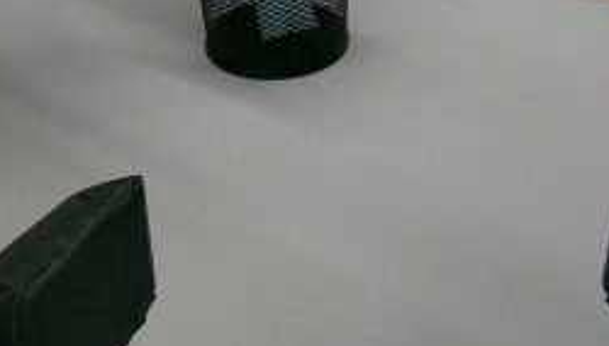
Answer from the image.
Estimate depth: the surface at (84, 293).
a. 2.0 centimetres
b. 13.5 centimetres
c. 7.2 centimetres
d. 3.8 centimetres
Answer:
c. 7.2 centimetres
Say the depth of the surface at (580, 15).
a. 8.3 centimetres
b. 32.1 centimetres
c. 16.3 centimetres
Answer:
b. 32.1 centimetres
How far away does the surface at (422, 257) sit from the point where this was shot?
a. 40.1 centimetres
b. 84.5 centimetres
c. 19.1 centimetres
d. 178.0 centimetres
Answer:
c. 19.1 centimetres
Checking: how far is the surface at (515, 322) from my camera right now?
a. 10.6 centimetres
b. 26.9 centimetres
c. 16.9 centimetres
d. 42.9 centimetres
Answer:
c. 16.9 centimetres
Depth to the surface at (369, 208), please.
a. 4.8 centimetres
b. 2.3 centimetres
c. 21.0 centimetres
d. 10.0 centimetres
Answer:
c. 21.0 centimetres
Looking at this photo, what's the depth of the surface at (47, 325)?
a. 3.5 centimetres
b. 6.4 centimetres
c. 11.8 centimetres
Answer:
b. 6.4 centimetres
